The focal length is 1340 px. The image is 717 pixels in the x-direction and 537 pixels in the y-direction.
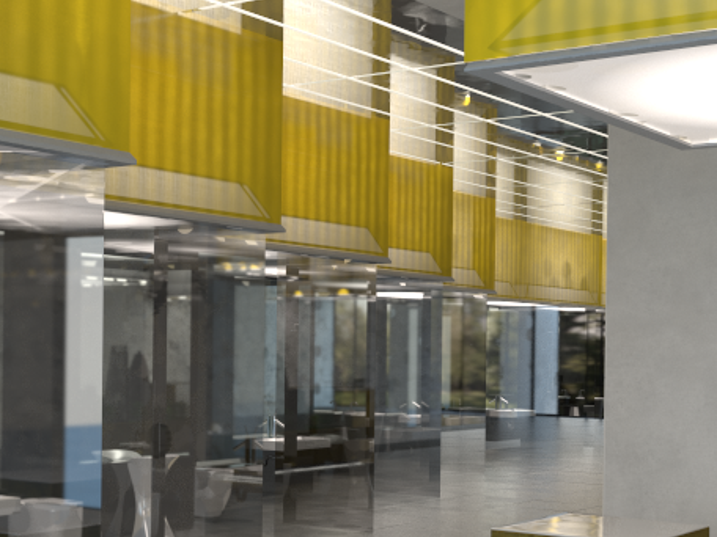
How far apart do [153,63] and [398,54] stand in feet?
11.4

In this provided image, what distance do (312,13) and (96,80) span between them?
4.80 metres

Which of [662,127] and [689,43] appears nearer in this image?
[689,43]

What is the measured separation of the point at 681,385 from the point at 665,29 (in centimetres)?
726

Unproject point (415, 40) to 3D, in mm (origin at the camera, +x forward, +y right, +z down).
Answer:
(14558, 576, -2402)

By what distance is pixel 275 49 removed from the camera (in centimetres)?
1444

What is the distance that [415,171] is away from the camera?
2333cm

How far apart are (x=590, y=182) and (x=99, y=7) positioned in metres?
19.0

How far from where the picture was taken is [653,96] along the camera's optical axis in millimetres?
8380

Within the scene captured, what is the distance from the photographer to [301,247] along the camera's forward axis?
57.5 feet

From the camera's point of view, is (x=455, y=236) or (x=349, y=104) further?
(x=455, y=236)

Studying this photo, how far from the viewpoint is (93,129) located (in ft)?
29.1

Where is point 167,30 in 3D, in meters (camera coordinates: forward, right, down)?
(12.91, -1.84, -2.28)

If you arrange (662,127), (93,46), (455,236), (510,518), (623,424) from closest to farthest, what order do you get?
(93,46), (662,127), (623,424), (510,518), (455,236)

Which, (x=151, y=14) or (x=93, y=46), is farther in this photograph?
(x=151, y=14)

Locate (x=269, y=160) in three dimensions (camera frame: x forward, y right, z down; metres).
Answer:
(14.28, -0.96, -1.13)

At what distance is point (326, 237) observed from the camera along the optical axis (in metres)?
18.0

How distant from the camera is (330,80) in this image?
16684 mm

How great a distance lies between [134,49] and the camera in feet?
41.0

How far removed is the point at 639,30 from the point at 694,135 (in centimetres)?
304

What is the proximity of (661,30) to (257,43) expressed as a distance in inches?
305

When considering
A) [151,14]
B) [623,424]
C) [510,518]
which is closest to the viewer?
[151,14]

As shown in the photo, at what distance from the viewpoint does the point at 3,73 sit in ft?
26.9
